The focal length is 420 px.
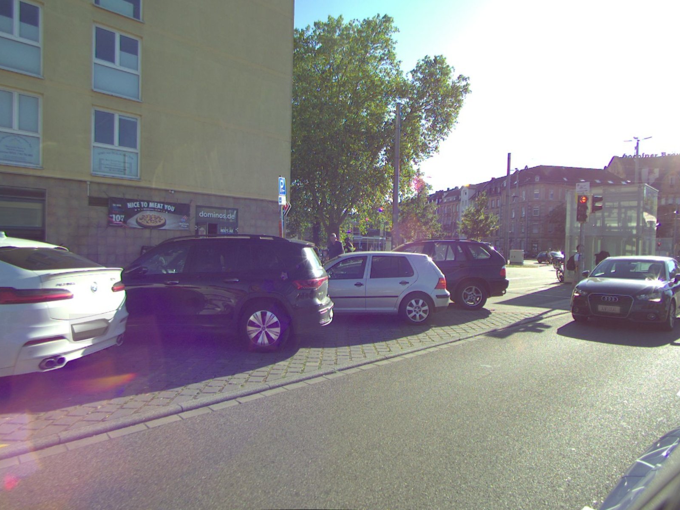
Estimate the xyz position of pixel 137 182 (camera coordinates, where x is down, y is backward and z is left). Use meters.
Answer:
(-2.49, -14.54, 7.22)

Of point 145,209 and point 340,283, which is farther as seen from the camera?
point 145,209

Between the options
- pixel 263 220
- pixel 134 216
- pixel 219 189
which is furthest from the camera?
pixel 263 220

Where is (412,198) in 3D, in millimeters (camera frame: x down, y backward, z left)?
(-3784, -29954, -5000)

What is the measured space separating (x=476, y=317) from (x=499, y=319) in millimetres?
452

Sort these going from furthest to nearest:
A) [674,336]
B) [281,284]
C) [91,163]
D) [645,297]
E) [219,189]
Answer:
[219,189], [91,163], [645,297], [674,336], [281,284]

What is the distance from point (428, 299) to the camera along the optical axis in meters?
8.49

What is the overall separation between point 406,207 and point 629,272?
20.3 m

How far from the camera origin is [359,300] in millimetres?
8506

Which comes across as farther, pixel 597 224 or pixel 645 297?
pixel 597 224

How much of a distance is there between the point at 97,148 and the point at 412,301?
1173 cm

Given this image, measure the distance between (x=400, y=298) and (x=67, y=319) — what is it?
5965 mm

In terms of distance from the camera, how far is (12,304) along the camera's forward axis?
3610mm

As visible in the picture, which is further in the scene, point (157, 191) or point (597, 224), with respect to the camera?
point (597, 224)

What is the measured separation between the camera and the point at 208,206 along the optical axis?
54.9ft

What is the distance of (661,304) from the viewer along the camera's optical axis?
834cm

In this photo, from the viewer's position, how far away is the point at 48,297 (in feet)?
12.5

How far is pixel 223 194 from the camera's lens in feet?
56.1

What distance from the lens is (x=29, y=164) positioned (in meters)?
12.4

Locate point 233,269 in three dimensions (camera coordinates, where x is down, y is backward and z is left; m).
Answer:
(0.21, -6.16, 1.58)

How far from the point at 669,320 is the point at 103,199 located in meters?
15.6

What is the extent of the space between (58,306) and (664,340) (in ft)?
28.9

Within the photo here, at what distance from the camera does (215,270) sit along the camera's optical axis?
20.1 ft
